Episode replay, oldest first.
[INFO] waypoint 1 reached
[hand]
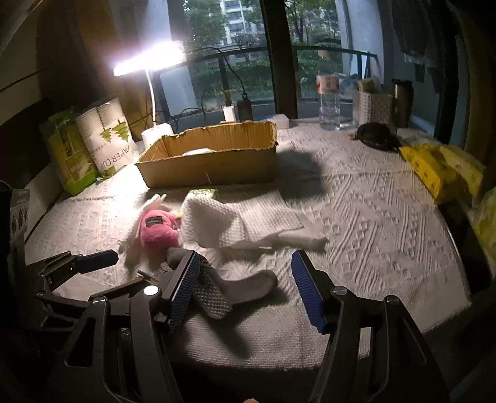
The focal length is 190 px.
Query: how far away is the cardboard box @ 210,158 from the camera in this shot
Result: Estimated at 28.7 centimetres.
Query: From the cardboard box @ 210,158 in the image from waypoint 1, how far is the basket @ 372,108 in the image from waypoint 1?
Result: I'd say 43.3 centimetres.
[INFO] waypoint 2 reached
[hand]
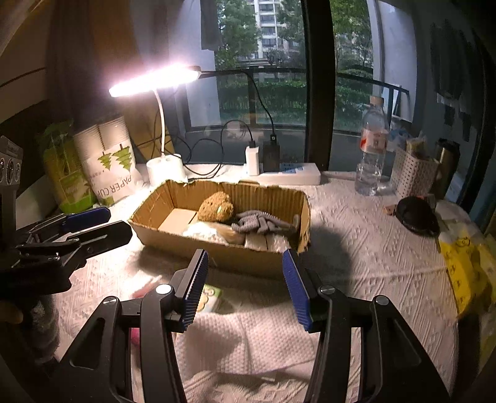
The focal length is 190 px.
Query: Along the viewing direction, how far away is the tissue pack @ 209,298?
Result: The camera is 19.8 centimetres from the tissue pack @ 209,298.
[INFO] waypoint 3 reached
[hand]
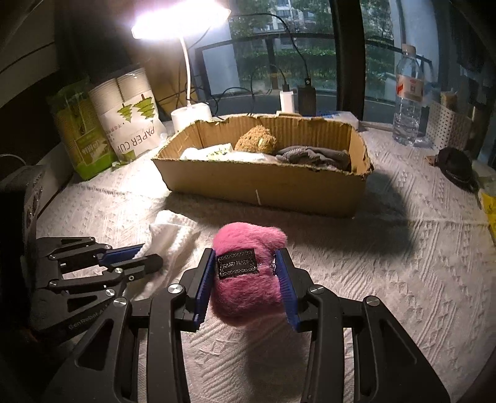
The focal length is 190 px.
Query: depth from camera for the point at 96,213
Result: Maybe 26.9 centimetres.
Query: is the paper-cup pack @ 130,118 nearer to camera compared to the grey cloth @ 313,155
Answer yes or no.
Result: No.
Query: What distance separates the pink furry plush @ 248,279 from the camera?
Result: Looks like 10.3 centimetres.
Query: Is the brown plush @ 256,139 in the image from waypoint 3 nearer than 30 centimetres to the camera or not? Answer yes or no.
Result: Yes.
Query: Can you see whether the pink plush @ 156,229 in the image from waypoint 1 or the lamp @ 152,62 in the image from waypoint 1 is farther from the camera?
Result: The lamp is the farther one.
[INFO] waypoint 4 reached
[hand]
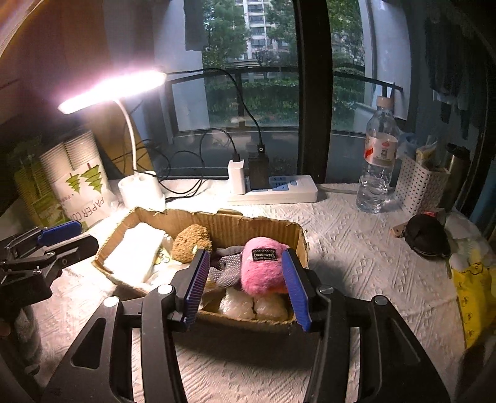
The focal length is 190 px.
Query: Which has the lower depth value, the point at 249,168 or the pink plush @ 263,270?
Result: Going with the pink plush @ 263,270.
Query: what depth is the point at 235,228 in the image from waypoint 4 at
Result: I'd say 25.3 centimetres.
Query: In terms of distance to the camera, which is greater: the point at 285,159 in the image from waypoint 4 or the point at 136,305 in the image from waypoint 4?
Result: The point at 285,159 in the image from waypoint 4.
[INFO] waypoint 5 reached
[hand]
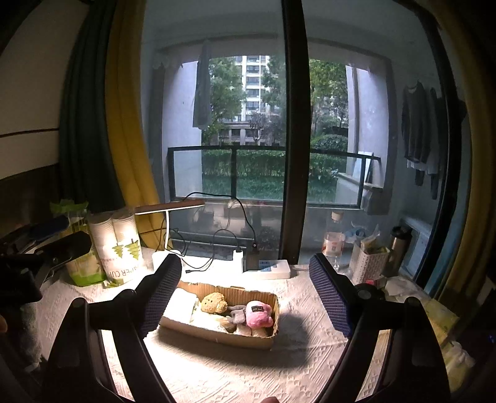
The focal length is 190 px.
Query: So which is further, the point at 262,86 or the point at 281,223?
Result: the point at 281,223
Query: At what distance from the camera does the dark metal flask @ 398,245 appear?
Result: Approximately 44.4 centimetres.
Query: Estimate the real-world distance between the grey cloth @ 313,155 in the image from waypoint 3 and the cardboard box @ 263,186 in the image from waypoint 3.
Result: approx 6.4 centimetres
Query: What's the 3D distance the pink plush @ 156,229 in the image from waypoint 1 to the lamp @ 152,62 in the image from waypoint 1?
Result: About 35.7 centimetres.
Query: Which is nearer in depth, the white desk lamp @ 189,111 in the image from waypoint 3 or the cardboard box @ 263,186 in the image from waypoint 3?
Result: The cardboard box is the nearer one.
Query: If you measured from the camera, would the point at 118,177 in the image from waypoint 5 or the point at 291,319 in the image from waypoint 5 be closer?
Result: That's the point at 291,319 in the image from waypoint 5.
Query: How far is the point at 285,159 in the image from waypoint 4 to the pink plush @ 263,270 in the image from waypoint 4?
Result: That's roughly 40.8 centimetres.
